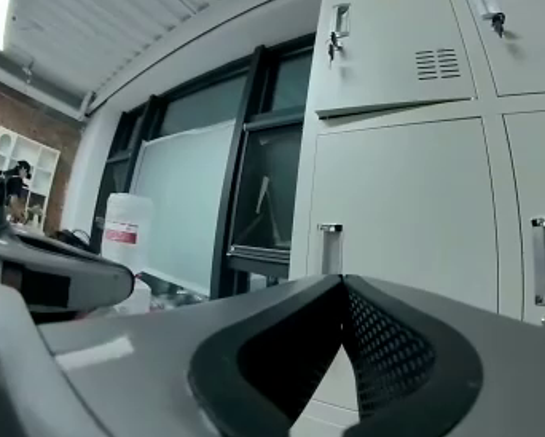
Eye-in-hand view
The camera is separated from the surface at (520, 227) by 0.19 meters.
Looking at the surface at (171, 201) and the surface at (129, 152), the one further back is the surface at (129, 152).
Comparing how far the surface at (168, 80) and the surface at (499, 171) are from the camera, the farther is the surface at (168, 80).
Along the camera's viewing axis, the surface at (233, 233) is 1.47 meters out.
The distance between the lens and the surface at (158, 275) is 2.03 meters.
